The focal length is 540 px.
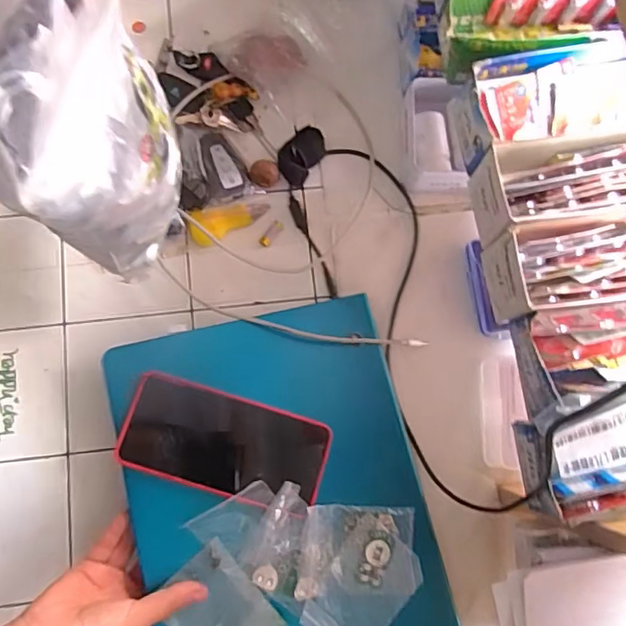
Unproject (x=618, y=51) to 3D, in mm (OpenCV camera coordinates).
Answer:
(235, -201, 416)

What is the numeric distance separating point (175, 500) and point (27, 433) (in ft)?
0.55

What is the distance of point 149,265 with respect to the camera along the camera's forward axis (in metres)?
0.39

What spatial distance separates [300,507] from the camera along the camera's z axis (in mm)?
430

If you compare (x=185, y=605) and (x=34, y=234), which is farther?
(x=34, y=234)

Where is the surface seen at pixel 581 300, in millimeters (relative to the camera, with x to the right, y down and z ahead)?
(179, -8, 362)

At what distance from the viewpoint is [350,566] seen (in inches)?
17.34

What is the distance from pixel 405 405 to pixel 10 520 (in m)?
0.37

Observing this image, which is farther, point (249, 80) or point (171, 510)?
point (249, 80)

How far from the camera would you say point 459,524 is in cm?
49.4

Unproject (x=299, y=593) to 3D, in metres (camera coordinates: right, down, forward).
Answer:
(-0.011, 0.220, 0.424)

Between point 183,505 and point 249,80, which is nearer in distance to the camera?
point 183,505

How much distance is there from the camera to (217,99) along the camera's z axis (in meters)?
0.54

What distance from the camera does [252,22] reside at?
56.6 centimetres

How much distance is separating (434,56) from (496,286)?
0.29m

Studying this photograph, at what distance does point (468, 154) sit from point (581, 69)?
108 millimetres

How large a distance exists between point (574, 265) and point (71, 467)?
1.477ft

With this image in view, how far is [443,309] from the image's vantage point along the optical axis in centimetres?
52.3

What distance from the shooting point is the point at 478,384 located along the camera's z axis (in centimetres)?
50.6

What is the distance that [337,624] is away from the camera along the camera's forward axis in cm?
42.9

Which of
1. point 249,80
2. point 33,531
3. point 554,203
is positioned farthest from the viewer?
point 249,80

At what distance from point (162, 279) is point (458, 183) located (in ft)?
0.98

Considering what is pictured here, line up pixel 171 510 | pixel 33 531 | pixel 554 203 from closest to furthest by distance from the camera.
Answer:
pixel 554 203 → pixel 171 510 → pixel 33 531
